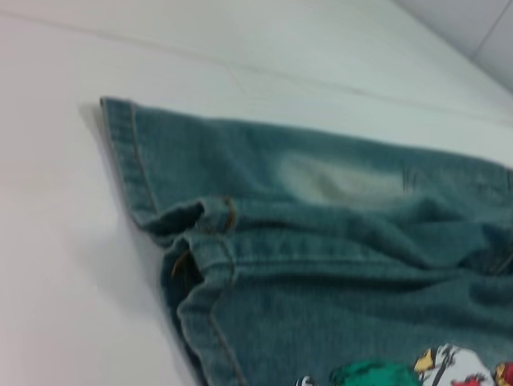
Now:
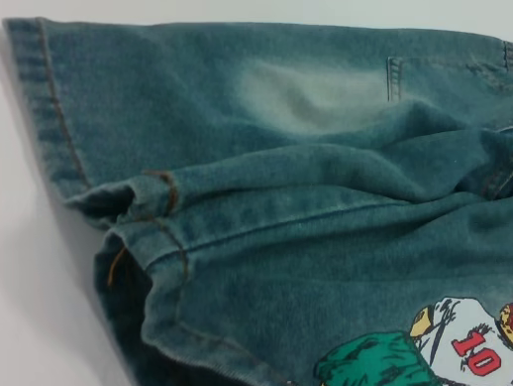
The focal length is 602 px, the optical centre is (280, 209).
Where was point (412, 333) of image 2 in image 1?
[416, 367]
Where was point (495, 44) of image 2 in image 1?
[500, 170]
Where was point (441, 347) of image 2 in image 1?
[441, 383]
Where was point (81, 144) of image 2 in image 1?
[155, 189]
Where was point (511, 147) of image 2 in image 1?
[509, 238]
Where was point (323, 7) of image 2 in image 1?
[351, 126]
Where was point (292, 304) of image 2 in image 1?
[315, 324]
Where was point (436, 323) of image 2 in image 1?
[437, 364]
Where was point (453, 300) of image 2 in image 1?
[453, 347]
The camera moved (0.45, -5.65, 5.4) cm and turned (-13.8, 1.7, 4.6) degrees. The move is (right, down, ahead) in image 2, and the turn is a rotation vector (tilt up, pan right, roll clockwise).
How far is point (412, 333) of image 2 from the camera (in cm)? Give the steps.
Same point in image 1: (416, 367)
Lens distortion: small
With the camera's turn undone = (416, 367) rotated by (13.8, -1.7, -4.6) degrees = (399, 208)
Parallax in y = 208 - 333 = -125 px
Pixels from centre = 208 - 209 = -1 px
Depth = (focal length × move down - pixels from centre × move ahead) / parallax = (602 × (-5.65) - (-1) × 5.4) / (-125) = (-3401.3 - (-5.4)) / (-125) = -3395.9 / (-125) = 27.2 cm
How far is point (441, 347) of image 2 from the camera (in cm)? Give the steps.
Same point in image 1: (441, 383)
Lens distortion: small
With the camera's turn undone = (441, 383) rotated by (13.8, -1.7, -4.6) degrees = (424, 221)
Parallax in y = 221 - 347 = -126 px
Pixels from centre = 221 - 209 = 12 px
Depth = (focal length × move down - pixels from centre × move ahead) / parallax = (602 × (-5.65) - 12 × 5.4) / (-126) = (-3401.3 - 64.8) / (-126) = -3466.1 / (-126) = 27.5 cm
